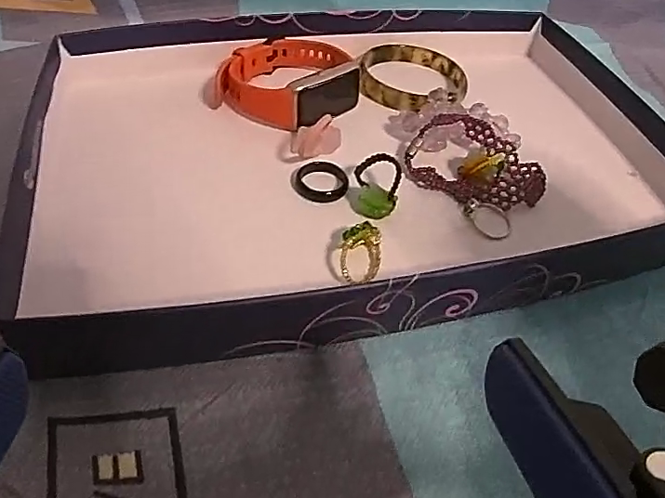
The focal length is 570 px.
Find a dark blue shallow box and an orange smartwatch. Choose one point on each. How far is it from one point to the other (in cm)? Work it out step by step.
Dark blue shallow box: at (158, 239), depth ≈ 21.5 cm
Orange smartwatch: at (329, 92), depth ≈ 26.4 cm
Difference in the image plane ≈ 9.6 cm
Depth difference = 26.4 - 21.5 = 4.9 cm
Total distance = sqrt(difference in the image plane^2 + depth difference^2) = sqrt(9.6^2 + 4.9^2) = 10.8 cm
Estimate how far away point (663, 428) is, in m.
0.15
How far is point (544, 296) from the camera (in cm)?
19.0
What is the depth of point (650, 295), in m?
0.19
